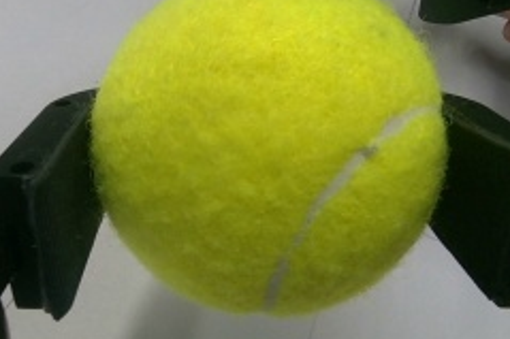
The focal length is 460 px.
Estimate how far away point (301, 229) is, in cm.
6.1
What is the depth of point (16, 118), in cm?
18.4
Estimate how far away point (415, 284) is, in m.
0.181
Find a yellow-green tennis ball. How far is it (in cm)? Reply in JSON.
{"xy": [269, 150], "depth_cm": 5.8}
